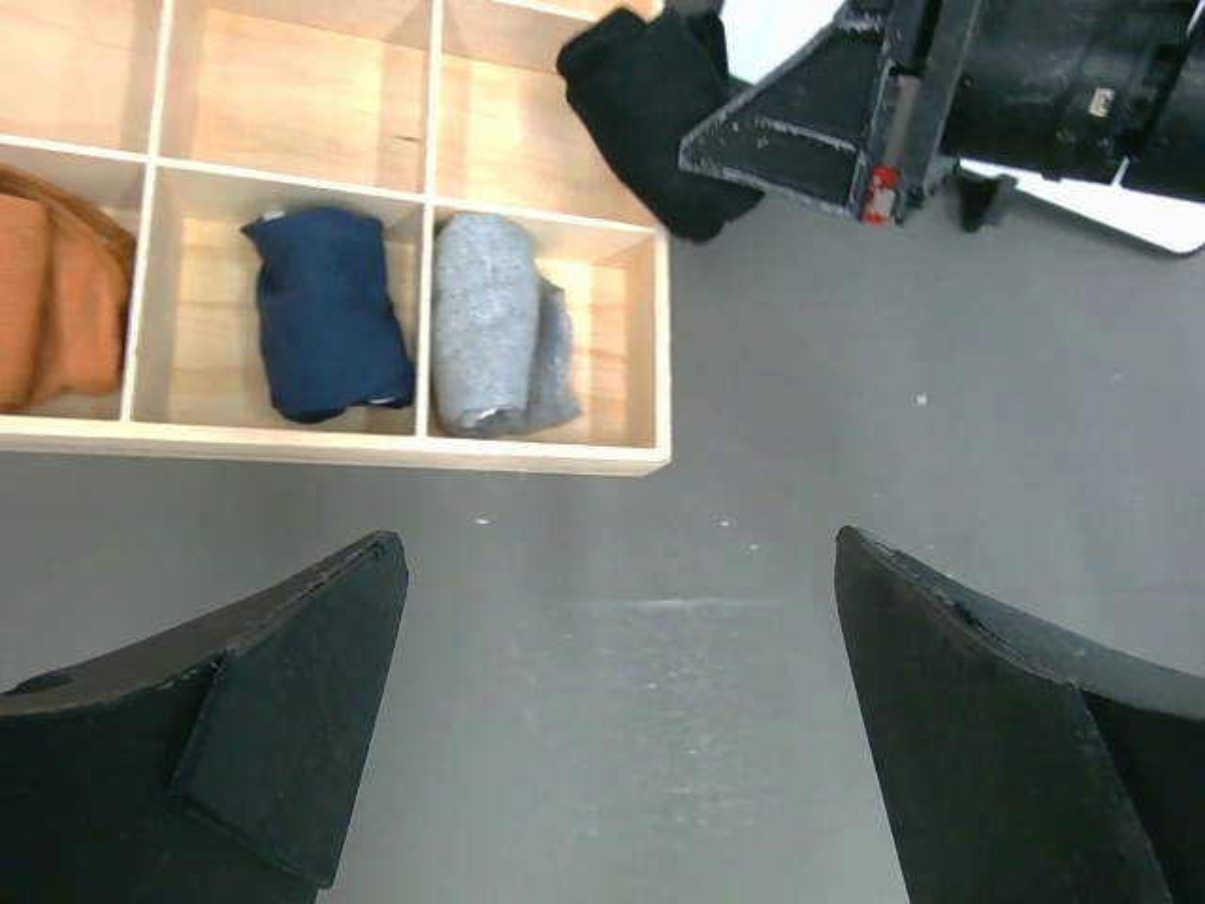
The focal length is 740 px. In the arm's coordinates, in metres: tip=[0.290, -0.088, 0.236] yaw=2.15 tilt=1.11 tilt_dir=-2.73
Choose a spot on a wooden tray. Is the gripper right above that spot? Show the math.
Wooden tray: pixel (191, 113)
Spot straight below the gripper: (476, 584)
Error right in the picture ≈ -0.145 m
Error up in the picture ≈ 0.215 m
Picture right, in the arm's axes = (cos(yaw), sin(yaw)) = (cos(2.15), sin(2.15)) = (-0.547, 0.837)
Picture up, in the arm's axes = (-sin(yaw), cos(yaw)) = (-0.837, -0.547)
Move = error right × picture right + error up × picture up = -0.145 × (-0.547, 0.837) + 0.215 × (-0.837, -0.547) = (-0.101, -0.239) m
New position = tip + move = (0.290, -0.088) + (-0.101, -0.239) = (0.189, -0.327) m
Length of the move = √((-0.101)² + (-0.239)²) = 0.259 m
Lined up (within 0.02 m)? 0.259 ≥ 0.02, so no
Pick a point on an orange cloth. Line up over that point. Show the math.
Orange cloth: pixel (81, 349)
Spot straight below the gripper: (476, 584)
Error right in the picture ≈ -0.168 m
Error up in the picture ≈ 0.091 m
Picture right, in the arm's axes = (cos(yaw), sin(yaw)) = (cos(2.15), sin(2.15)) = (-0.547, 0.837)
Picture up, in the arm's axes = (-sin(yaw), cos(yaw)) = (-0.837, -0.547)
Move = error right × picture right + error up × picture up = -0.168 × (-0.547, 0.837) + 0.091 × (-0.837, -0.547) = (0.016, -0.190) m
New position = tip + move = (0.290, -0.088) + (0.016, -0.190) = (0.306, -0.278) m
Length of the move = √(0.016² + (-0.190)²) = 0.191 m
Lined up to begin with (within 0.02 m)? 0.191 ≥ 0.02, so no
